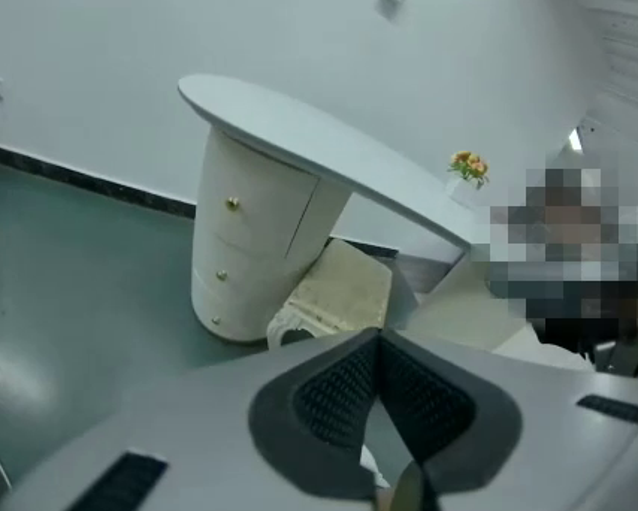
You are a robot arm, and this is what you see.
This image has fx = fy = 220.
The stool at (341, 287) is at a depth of 63.2 centimetres.
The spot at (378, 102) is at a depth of 86.5 centimetres.
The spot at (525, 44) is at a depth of 57.2 centimetres.
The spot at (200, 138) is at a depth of 90.2 centimetres.
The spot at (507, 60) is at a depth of 66.4 centimetres.
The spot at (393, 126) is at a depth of 95.1 centimetres.
